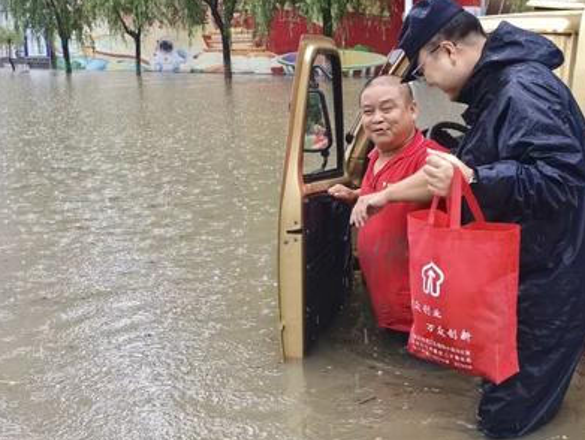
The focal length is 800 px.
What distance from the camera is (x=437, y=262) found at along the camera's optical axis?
2.59 m

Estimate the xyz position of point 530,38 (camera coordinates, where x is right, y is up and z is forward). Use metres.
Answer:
(0.82, 0.63, 2.68)

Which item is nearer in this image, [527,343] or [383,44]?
[527,343]

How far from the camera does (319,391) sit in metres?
3.69

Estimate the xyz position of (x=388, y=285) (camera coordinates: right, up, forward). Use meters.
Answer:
(0.46, -0.31, 3.85)

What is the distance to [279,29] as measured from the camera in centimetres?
3549

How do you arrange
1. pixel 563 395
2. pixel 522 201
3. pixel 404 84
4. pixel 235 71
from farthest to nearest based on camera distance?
pixel 235 71
pixel 404 84
pixel 563 395
pixel 522 201

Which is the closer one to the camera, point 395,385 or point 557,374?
point 557,374

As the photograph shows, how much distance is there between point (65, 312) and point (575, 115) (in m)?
3.47

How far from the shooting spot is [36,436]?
344 centimetres

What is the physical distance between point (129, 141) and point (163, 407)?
32.4 ft

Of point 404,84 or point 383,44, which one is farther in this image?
point 383,44

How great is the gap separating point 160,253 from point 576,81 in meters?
3.83

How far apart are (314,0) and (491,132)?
61.8 feet

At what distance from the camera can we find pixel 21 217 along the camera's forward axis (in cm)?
773

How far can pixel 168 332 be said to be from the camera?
464cm

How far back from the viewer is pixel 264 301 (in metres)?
5.10

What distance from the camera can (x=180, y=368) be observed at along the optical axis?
411 centimetres

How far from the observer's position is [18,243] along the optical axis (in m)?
6.77

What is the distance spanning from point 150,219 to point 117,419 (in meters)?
4.06

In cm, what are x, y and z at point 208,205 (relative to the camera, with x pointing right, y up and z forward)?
(-82, 14, 804)

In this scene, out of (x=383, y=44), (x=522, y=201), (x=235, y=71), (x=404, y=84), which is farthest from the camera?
(x=235, y=71)

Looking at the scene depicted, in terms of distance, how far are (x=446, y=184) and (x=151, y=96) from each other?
73.5 ft
